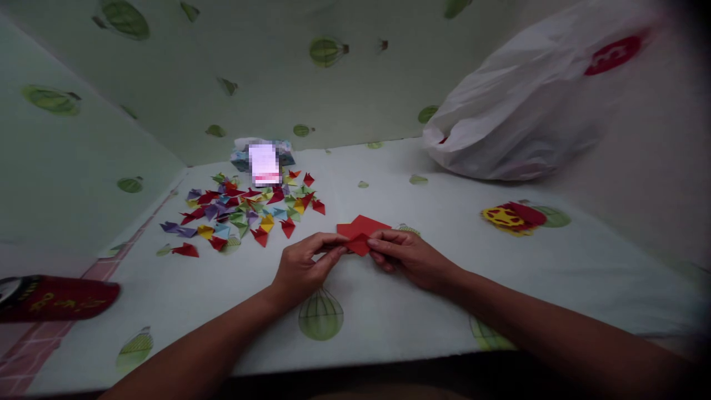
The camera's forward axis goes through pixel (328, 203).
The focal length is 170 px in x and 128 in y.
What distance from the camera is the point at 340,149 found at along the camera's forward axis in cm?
57.4

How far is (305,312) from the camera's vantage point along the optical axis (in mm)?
245

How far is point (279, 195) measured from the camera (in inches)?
16.87

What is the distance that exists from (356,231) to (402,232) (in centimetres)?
9.4

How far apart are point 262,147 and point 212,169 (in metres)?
0.196

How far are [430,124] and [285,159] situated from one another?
1.225 feet

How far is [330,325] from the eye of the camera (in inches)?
9.20

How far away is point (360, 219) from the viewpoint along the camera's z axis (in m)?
0.350

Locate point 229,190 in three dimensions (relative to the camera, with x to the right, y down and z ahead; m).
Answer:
(-0.266, -0.047, 0.464)

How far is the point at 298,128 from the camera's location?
519mm

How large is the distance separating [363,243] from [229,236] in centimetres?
28.5

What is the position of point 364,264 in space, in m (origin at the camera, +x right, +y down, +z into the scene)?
(0.060, 0.134, 0.287)

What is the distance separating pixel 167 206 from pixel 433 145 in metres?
0.680

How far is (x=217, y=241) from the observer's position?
341 millimetres

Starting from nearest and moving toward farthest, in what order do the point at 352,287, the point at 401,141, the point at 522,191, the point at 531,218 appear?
1. the point at 352,287
2. the point at 531,218
3. the point at 522,191
4. the point at 401,141

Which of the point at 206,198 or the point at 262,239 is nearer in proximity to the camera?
the point at 262,239

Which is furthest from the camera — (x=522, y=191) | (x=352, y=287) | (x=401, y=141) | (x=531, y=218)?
(x=401, y=141)

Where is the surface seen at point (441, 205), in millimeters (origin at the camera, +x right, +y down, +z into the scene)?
(237, 5, 362)

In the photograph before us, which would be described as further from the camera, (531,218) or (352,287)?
(531,218)

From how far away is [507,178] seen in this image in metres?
0.361

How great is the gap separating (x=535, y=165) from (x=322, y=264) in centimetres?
46.9

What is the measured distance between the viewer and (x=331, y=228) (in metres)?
0.343

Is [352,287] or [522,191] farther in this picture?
[522,191]
